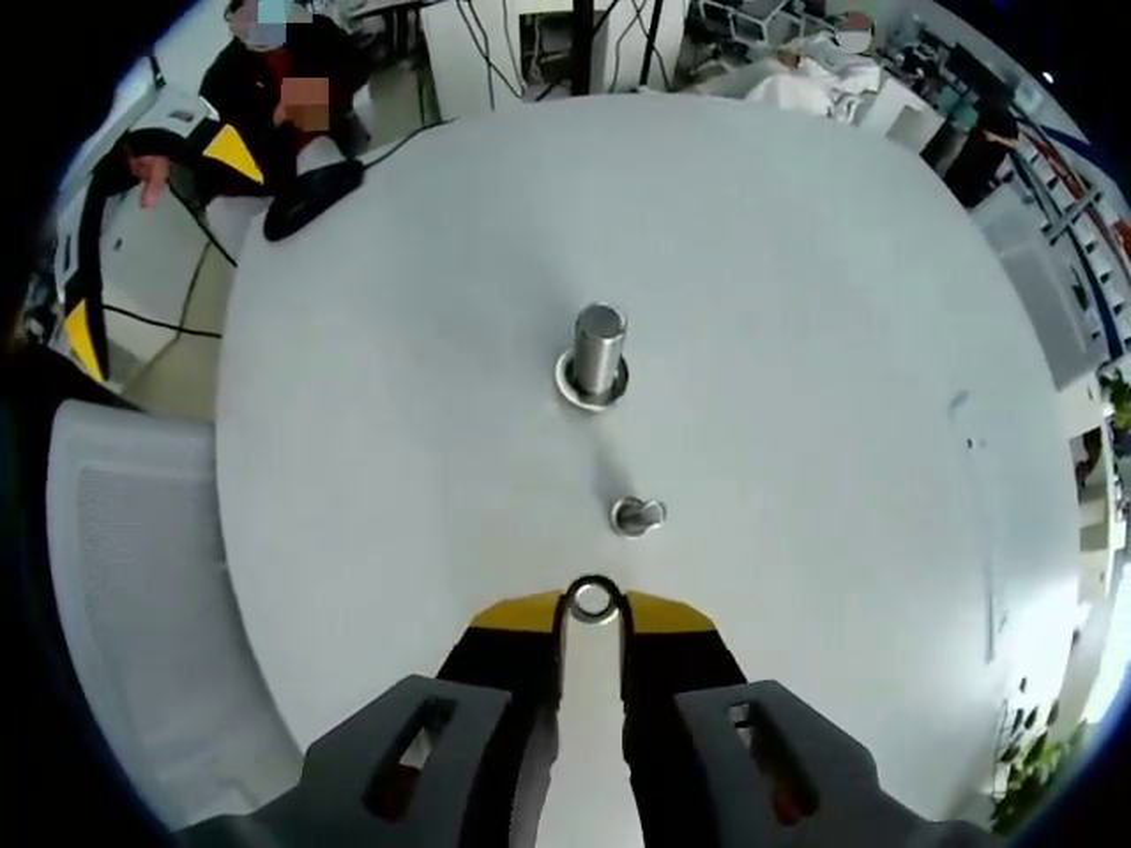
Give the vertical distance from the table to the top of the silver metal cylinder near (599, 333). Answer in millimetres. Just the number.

66

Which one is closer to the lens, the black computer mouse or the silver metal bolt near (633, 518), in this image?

silver metal bolt

